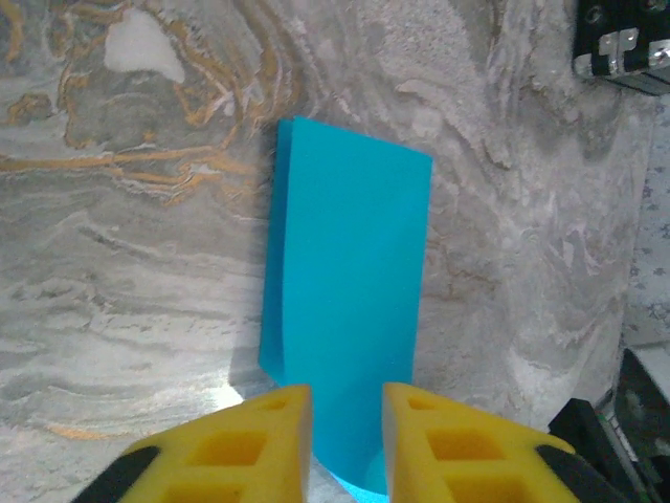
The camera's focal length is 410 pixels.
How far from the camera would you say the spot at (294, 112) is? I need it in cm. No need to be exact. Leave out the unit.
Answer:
15
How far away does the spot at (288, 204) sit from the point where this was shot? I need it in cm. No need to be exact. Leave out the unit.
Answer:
14
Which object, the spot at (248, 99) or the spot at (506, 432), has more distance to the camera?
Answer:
spot at (248, 99)
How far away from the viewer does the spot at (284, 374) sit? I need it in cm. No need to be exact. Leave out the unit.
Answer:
15
